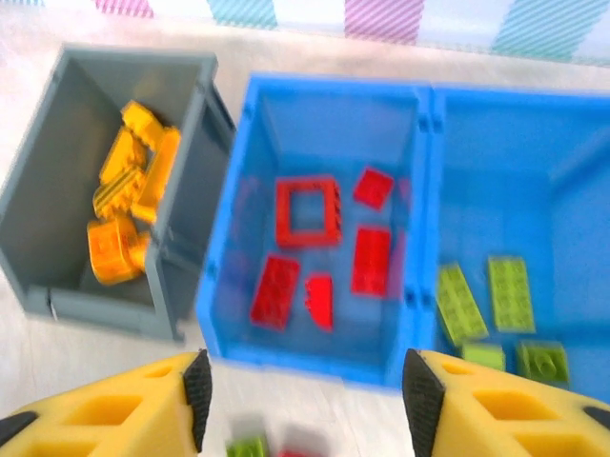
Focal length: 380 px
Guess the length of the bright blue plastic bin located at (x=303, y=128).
About 23.6 cm.
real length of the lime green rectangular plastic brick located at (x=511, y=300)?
I make the lime green rectangular plastic brick located at (x=511, y=300) about 6.7 cm.
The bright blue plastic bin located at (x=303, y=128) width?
15.0 cm
